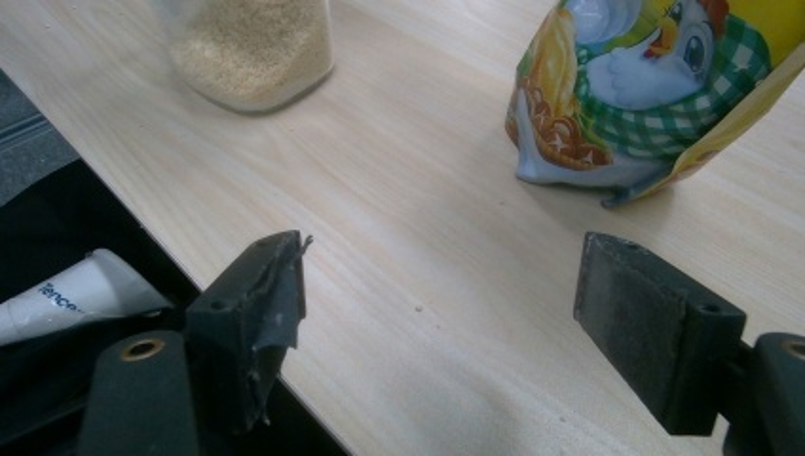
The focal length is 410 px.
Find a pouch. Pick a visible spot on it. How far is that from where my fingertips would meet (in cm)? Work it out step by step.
Where the fingertips would meet: pixel (434, 252), depth ≈ 11.2 cm
Pouch: pixel (655, 86), depth ≈ 12.7 cm
Forward = object depth − fingertip depth = 12.7 − 11.2 = 1.5 cm
Right of the fingertips ≈ 7.0 cm
Down from the fingertips ≈ -5.0 cm
Straight-line distance = √(forward² + right² + down²) = √(1.5² + 7.0² + (-5.0)²) = 8.7 cm
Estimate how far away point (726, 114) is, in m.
0.116
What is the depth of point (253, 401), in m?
0.069
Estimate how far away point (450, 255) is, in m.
0.165
